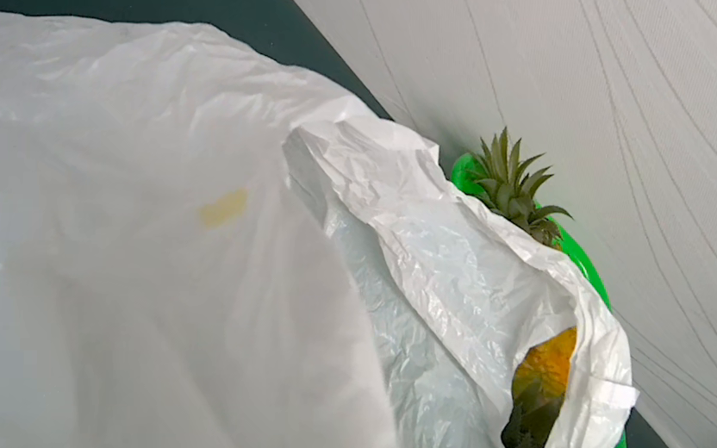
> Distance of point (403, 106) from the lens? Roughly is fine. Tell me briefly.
It's about 0.71 metres away.
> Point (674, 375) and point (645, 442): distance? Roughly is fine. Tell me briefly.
They're about 0.09 metres apart.
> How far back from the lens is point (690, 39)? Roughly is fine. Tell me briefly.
It's about 0.56 metres away.
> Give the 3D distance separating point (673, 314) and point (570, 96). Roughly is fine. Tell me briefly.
It comes to 0.32 metres.
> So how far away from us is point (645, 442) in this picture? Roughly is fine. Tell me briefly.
It's 0.81 metres away.
